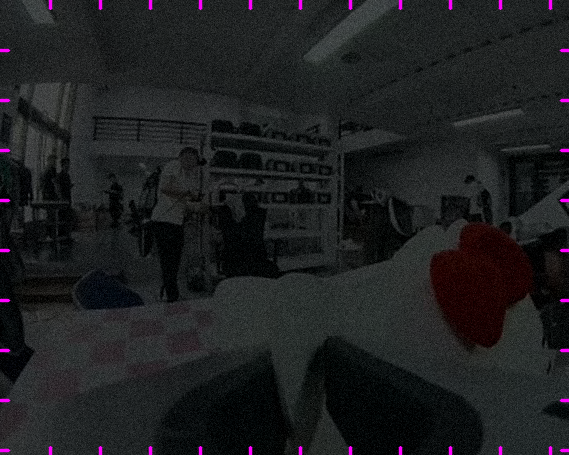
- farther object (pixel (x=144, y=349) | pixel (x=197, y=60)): pixel (x=197, y=60)
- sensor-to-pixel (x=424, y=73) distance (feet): 9.1
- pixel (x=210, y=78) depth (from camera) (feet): 10.5
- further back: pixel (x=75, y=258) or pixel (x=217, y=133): pixel (x=75, y=258)
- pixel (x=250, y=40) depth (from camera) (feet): 8.2
